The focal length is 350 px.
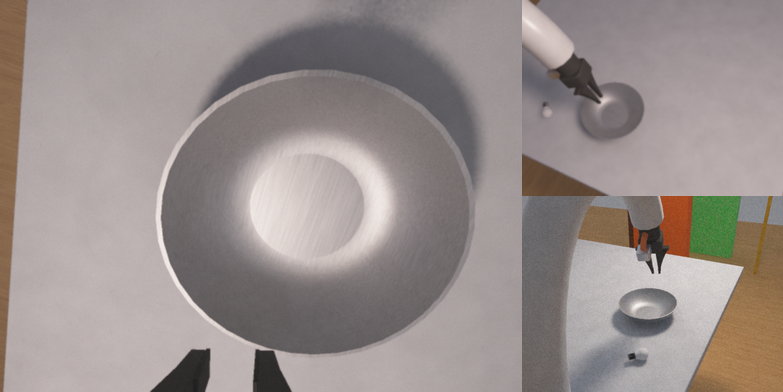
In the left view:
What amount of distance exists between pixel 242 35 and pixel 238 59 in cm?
1.4

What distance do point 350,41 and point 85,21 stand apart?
16.2 centimetres

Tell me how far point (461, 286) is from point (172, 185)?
0.219 meters

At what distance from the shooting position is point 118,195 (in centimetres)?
25.7

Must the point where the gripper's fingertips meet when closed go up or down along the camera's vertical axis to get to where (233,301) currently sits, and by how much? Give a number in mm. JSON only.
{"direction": "down", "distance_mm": 24}

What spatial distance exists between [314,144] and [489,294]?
0.570 ft

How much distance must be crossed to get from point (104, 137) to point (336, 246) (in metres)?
0.180

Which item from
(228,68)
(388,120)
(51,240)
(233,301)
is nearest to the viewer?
(388,120)

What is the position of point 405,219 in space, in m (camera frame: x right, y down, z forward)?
(0.094, 0.015, 0.229)

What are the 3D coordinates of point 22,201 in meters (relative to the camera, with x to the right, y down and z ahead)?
(-0.180, 0.005, 0.266)

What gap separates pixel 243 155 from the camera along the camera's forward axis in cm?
22.9

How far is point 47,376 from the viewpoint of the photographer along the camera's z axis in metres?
0.329

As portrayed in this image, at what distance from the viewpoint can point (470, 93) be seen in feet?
0.698

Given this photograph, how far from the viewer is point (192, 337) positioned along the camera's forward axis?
11.69 inches

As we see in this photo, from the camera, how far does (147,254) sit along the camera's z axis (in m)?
0.272

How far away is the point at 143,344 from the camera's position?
11.98 inches

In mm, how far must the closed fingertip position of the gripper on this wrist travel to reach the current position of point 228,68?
173

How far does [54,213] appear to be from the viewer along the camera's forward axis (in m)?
0.267

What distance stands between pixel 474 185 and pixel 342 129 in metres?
0.098

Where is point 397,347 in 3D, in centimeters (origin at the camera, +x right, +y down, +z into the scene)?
(11.0, 12.1, 28.2)

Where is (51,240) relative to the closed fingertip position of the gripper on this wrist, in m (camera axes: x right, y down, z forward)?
(-0.156, -0.015, 0.170)

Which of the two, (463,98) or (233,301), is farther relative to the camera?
(233,301)

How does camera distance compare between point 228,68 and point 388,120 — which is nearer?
point 388,120

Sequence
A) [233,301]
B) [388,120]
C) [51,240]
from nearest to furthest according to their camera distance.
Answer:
[388,120]
[233,301]
[51,240]

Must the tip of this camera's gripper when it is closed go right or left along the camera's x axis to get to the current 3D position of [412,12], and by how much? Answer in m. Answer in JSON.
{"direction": "right", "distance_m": 0.095}

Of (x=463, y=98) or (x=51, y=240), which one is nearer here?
(x=463, y=98)

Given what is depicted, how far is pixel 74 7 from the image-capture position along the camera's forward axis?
0.707 ft
